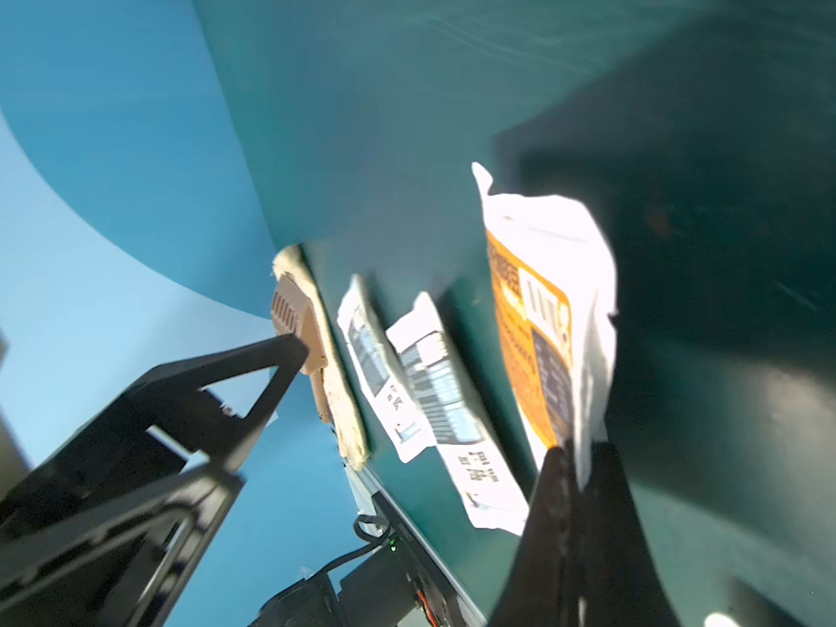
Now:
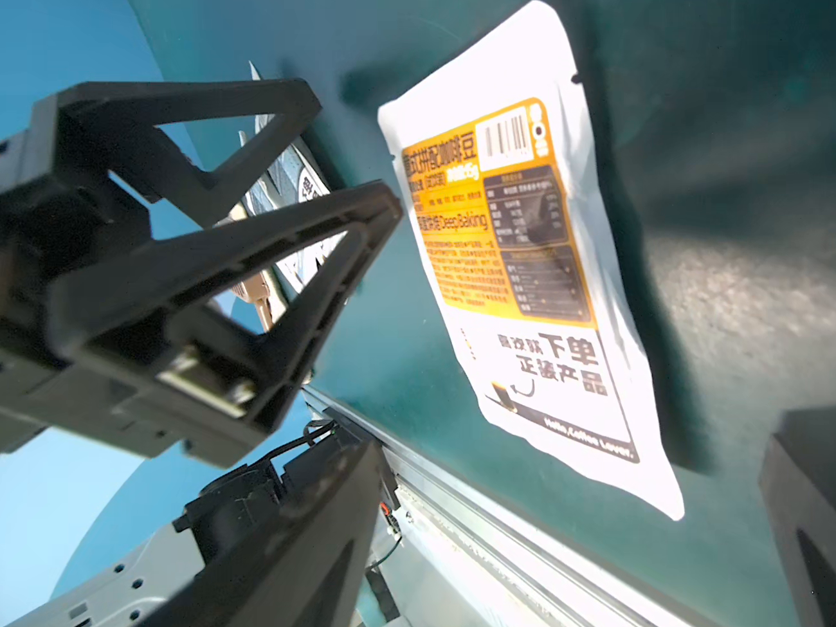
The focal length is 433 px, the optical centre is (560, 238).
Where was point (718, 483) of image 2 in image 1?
out of view
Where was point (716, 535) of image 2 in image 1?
out of view
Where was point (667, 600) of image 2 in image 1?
out of view
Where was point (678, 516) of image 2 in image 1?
out of view
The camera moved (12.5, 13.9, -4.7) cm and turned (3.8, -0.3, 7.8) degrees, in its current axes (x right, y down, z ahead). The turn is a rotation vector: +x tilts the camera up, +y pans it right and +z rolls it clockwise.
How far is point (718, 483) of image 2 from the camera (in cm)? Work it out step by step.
Same point in image 1: out of view, so can't triangulate
Depth by eye ≈ 11.5 cm
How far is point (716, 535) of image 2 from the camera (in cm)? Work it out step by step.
Same point in image 1: out of view, so can't triangulate
Depth by eye ≈ 12.3 cm
